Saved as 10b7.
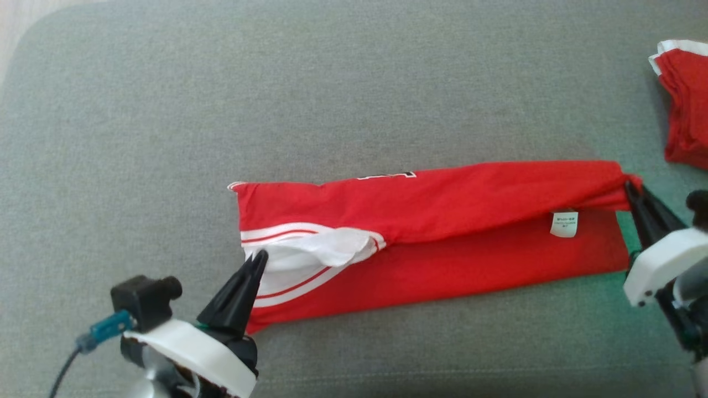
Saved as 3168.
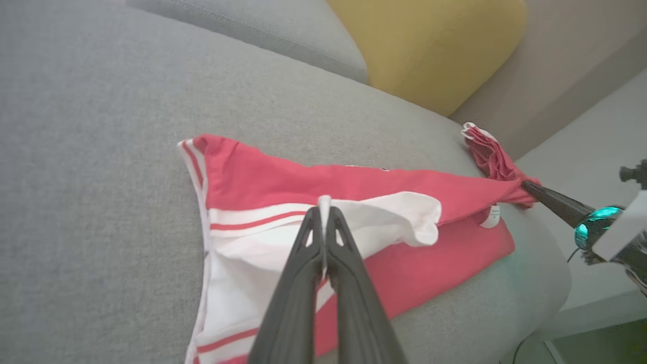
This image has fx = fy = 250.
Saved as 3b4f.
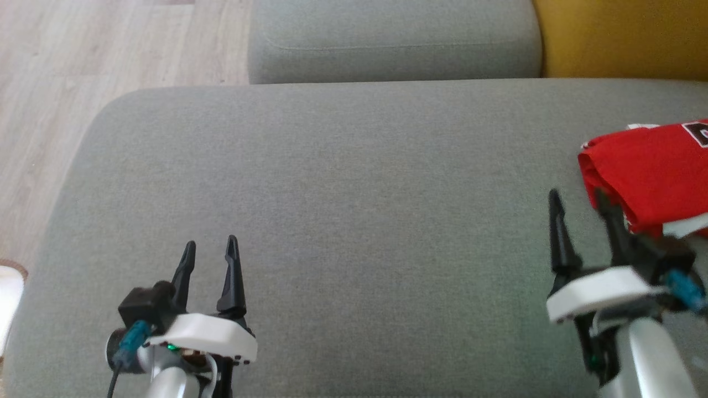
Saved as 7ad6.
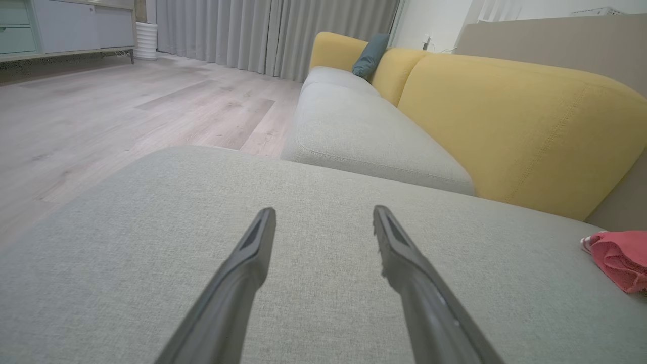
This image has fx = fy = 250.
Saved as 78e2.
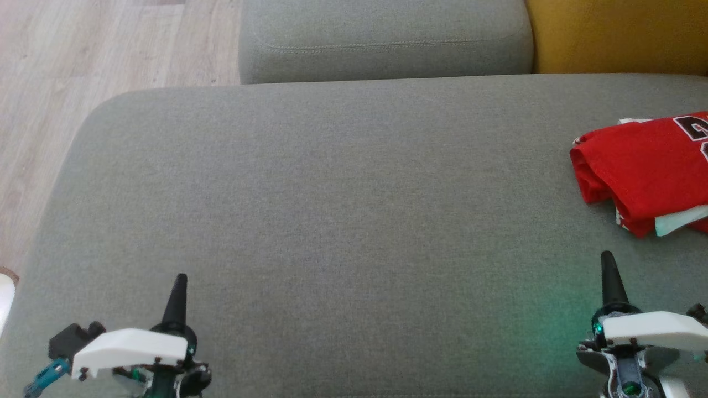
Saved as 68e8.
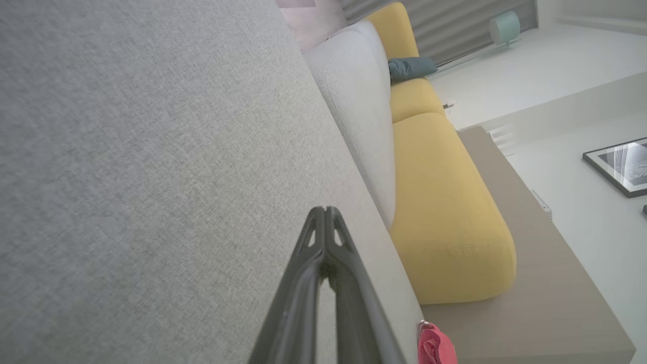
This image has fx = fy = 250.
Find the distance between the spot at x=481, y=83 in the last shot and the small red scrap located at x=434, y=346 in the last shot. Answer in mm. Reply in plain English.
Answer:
Around 2582 mm, point to point.
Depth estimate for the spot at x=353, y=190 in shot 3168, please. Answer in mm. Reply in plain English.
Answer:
Roughly 231 mm.
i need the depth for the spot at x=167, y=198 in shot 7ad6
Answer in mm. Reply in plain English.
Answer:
That's 302 mm.
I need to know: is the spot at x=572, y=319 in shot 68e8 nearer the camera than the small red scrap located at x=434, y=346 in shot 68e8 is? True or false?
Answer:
false
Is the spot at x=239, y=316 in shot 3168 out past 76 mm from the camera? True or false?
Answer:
true
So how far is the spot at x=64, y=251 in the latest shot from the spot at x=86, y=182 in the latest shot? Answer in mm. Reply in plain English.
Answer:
Estimated: 30 mm.
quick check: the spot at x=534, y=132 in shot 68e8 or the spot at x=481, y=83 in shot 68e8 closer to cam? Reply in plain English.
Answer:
Pretty sure it's the spot at x=534, y=132 in shot 68e8.
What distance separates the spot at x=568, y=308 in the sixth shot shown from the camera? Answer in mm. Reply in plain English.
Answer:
Maybe 717 mm.
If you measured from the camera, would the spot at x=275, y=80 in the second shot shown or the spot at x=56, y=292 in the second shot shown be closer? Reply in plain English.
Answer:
The spot at x=56, y=292 in the second shot shown is the nearer one.
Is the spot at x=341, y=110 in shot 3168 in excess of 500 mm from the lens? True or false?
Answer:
false
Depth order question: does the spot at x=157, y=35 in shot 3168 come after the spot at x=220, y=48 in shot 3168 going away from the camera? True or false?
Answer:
false
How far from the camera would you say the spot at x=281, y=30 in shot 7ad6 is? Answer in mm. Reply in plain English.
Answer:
Roughly 3236 mm from the viewpoint.
